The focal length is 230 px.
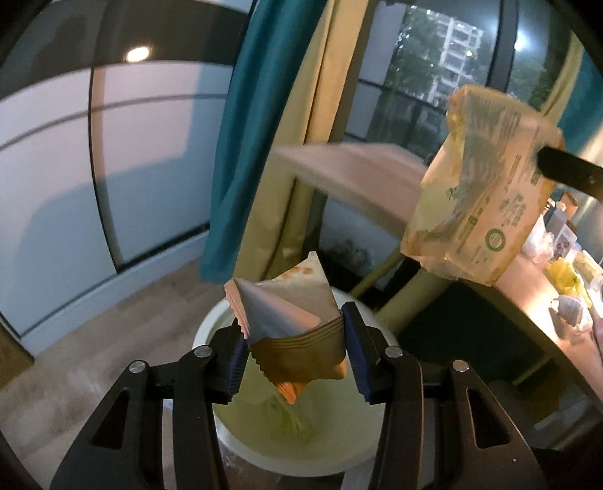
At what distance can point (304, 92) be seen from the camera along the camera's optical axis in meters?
0.509

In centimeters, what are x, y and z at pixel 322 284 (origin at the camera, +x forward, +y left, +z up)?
(12.1, -1.2, -1.9)

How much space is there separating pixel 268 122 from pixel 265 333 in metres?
0.639

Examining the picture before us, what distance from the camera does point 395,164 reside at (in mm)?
359

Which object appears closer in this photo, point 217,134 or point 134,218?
point 134,218

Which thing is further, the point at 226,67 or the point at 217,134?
the point at 217,134

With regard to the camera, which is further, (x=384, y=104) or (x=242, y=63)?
(x=384, y=104)

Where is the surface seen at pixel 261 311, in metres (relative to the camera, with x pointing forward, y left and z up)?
(0.093, 0.015, -0.026)

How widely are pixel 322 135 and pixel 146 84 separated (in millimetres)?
555

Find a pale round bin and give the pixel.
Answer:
[211,328]

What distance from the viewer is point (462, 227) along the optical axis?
0.386 ft

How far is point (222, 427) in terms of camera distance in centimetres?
13.4

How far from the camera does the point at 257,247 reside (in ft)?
2.522

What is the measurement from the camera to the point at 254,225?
73.8 cm

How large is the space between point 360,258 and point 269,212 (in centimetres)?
71.6

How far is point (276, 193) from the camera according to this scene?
662 millimetres

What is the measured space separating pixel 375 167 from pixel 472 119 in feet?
0.665

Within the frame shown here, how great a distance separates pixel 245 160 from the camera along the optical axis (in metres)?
0.665
